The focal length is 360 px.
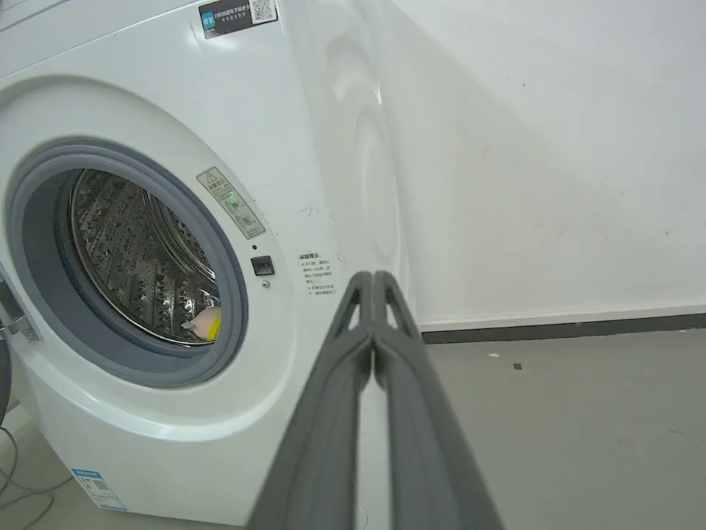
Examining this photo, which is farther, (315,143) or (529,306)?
(529,306)

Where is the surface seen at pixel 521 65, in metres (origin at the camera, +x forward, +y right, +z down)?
(0.687, 0.329, -0.390)

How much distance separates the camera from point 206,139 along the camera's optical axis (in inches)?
13.15

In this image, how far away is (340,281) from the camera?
36.3 cm

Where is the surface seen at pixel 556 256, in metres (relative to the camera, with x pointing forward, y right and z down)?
(0.811, 0.464, -0.020)

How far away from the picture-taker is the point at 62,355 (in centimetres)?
54.5

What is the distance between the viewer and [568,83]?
68.1 centimetres

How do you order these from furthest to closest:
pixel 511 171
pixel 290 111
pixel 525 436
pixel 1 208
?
pixel 511 171 → pixel 525 436 → pixel 1 208 → pixel 290 111

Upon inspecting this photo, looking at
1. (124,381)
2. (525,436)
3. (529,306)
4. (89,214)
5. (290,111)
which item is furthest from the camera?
(529,306)

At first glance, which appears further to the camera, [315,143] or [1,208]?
[1,208]

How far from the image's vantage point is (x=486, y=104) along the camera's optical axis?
726mm

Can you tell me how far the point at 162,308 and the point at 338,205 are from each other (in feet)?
1.938

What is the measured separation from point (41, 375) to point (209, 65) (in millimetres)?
544

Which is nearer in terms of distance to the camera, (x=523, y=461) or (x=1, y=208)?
(x=1, y=208)

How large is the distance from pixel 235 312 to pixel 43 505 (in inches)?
30.52

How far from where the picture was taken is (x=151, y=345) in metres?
0.587

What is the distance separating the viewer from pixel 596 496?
0.544m

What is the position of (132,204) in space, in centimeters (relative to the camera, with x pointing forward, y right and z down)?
(73.4, -44.2, -12.2)

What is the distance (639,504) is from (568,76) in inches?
29.41

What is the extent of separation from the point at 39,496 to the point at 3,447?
292mm

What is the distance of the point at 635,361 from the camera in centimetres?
76.2

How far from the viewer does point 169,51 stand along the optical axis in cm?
30.9

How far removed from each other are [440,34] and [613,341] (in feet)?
2.586
